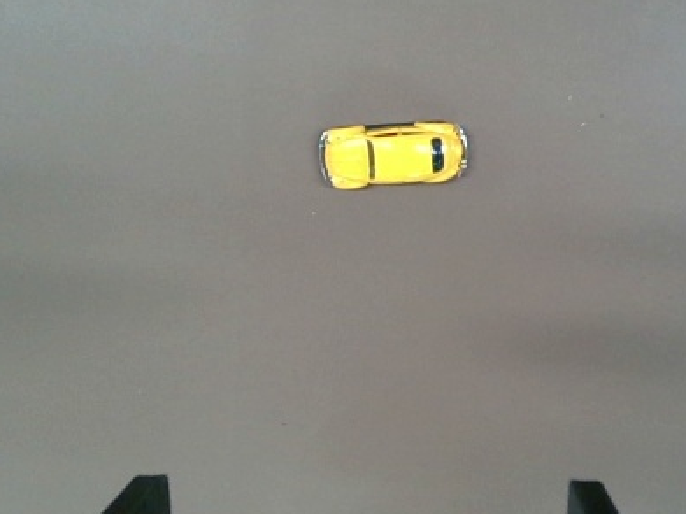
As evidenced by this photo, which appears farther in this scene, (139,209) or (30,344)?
(30,344)

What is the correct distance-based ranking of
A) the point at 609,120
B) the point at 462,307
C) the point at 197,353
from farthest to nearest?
the point at 197,353 → the point at 462,307 → the point at 609,120

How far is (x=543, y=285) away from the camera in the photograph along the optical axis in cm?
54.6

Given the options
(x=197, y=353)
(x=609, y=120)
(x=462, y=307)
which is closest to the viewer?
(x=609, y=120)

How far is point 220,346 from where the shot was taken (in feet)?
1.944

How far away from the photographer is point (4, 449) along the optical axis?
642 millimetres

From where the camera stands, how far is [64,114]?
55.2 centimetres

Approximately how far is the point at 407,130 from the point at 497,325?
0.593 feet

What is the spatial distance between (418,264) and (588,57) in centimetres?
20.9

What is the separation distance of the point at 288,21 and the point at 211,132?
10.4cm

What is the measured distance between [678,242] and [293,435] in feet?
1.202

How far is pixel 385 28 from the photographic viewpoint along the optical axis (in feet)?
1.662

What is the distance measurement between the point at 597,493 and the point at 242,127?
45.3 cm

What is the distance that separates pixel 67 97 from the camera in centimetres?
54.7

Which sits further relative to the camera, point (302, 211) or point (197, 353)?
point (197, 353)

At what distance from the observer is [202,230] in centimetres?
56.6

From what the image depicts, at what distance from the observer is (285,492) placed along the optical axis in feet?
2.053

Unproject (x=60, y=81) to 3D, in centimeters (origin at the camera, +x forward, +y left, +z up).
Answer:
(54.4, 21.5, 13.5)

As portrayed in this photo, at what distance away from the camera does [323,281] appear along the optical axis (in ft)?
1.859

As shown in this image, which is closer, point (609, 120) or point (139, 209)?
point (609, 120)

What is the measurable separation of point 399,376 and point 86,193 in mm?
295

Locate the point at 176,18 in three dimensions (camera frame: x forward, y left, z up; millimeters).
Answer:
(522, 123, 179)

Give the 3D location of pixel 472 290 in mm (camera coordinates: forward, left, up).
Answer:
(554, -108, -28)
